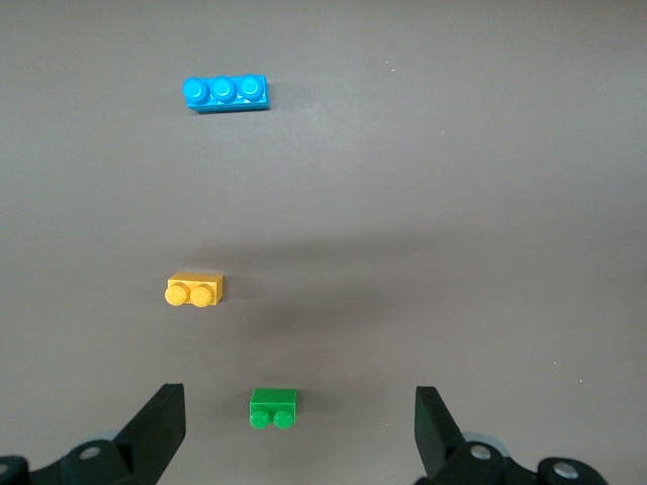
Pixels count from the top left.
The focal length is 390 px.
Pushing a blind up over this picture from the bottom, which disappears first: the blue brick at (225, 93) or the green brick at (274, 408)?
the green brick

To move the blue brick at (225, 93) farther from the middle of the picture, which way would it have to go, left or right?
left

